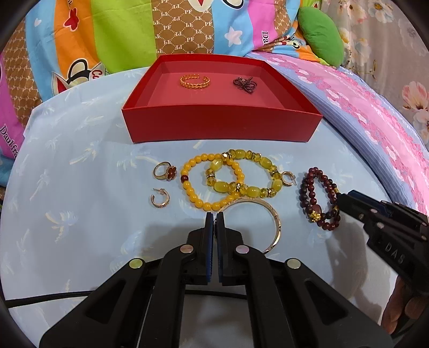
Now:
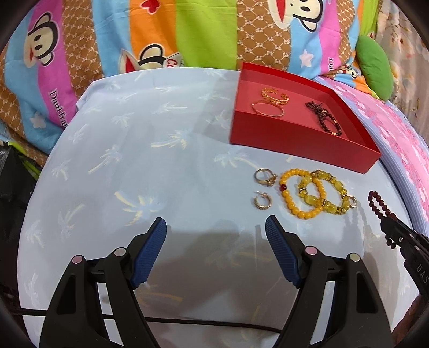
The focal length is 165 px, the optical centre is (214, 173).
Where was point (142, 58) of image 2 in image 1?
[70, 76]
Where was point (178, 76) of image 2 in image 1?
[101, 85]
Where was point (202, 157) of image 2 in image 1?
[107, 164]
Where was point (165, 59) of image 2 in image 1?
[90, 71]
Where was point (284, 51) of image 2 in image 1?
[206, 34]
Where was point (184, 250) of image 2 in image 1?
[93, 258]
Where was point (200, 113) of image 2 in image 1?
[113, 119]
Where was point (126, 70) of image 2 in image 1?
[59, 91]
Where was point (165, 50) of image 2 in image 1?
[88, 63]
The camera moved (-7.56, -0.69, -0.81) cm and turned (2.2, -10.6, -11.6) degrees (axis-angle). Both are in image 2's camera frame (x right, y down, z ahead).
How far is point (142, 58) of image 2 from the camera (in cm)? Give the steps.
In image 1: (70, 76)
Lens distortion: too large to triangulate
Depth ≈ 31.2 cm
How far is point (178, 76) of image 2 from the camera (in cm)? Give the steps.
In image 1: (101, 85)
Lens distortion: too large to triangulate
Depth ≈ 32.4 cm
